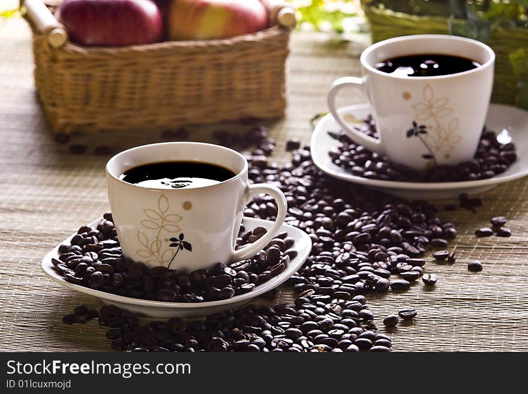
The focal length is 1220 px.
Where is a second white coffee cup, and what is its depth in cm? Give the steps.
Pixel: (423, 102)
Opposite edges: (334, 116), (490, 91)
Size in pixels = sqrt((490 - 334)^2 + (116 - 91)^2) = 158 px
Physical size: about 10.8 cm
Depth = focal length * physical size / size in pixels = 1220 * 10.8 / 158 = 83.4 cm
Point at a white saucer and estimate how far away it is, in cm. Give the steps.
Pixel: (188, 306)
Opposite edges: (47, 275), (301, 264)
Size in pixels = sqrt((301 - 47)^2 + (275 - 264)^2) = 254 px
Physical size: about 14.4 cm
Depth = focal length * physical size / size in pixels = 1220 * 14.4 / 254 = 69.2 cm
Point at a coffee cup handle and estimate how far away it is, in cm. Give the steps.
Pixel: (273, 228)
Opposite edges: (246, 258), (275, 186)
Size in pixels = sqrt((275 - 246)^2 + (258 - 186)^2) = 78 px
Physical size: about 4.5 cm
Depth = focal length * physical size / size in pixels = 1220 * 4.5 / 78 = 70.4 cm
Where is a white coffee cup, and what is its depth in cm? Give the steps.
Pixel: (185, 208)
Opposite edges: (110, 201), (282, 217)
Size in pixels = sqrt((282 - 110)^2 + (217 - 201)^2) = 173 px
Physical size: about 9.8 cm
Depth = focal length * physical size / size in pixels = 1220 * 9.8 / 173 = 69.1 cm
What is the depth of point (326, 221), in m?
0.798
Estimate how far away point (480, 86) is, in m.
0.822
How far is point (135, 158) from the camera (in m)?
0.720
